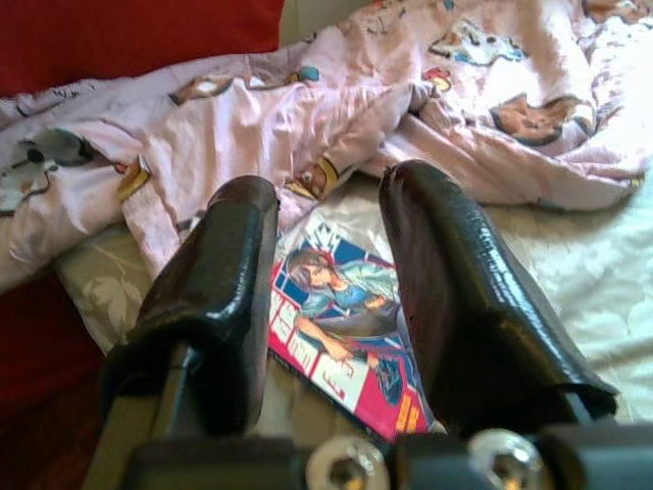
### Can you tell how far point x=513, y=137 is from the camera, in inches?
20.7

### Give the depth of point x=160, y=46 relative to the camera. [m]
0.722

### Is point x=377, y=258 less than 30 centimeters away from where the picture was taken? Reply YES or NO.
NO

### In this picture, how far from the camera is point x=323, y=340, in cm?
36.6

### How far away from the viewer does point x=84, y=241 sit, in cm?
50.9

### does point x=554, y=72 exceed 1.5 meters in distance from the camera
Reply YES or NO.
NO

